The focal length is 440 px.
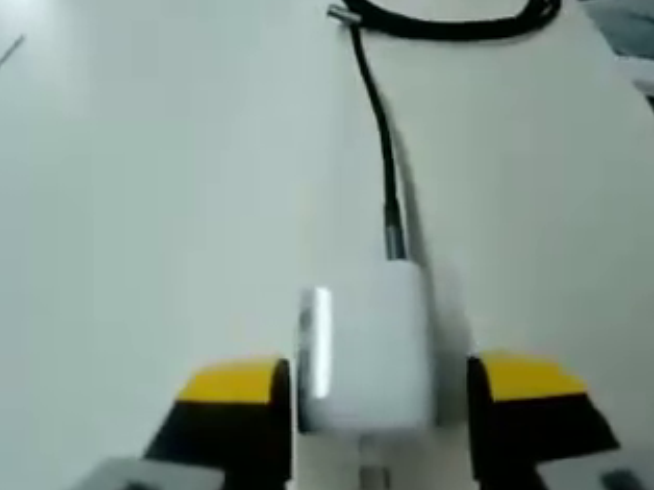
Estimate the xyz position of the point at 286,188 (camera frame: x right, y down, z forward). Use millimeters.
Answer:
(-18, -24, 192)

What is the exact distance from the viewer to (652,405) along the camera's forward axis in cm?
10.9

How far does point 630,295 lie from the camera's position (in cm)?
13.1

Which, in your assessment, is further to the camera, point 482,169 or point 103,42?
point 103,42

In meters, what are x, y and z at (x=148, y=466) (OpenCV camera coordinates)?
(-0.033, 0.043, 0.070)

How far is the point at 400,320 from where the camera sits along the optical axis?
105mm

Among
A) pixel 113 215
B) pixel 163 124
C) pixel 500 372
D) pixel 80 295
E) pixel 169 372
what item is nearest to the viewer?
pixel 500 372

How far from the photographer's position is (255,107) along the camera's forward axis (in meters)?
0.23

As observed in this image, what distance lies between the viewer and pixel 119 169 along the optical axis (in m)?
0.22

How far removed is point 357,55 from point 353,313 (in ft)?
0.56

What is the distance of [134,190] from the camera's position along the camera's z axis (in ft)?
0.69

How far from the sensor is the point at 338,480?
0.410 feet

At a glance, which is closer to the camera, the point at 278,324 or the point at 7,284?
the point at 278,324

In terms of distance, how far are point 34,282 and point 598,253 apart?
10.15 inches

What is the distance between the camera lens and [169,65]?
0.27 metres

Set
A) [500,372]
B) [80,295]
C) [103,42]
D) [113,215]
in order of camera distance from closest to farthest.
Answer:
1. [500,372]
2. [80,295]
3. [113,215]
4. [103,42]

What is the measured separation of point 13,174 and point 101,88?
9.1cm

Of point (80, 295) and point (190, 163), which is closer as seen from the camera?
point (80, 295)

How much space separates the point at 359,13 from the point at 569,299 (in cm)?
20.9

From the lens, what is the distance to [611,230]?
0.15 metres

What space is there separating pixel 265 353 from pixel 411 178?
92 millimetres

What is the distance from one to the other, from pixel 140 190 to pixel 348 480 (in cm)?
16.5

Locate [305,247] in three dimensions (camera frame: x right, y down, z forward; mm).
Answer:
(-9, 1, 174)
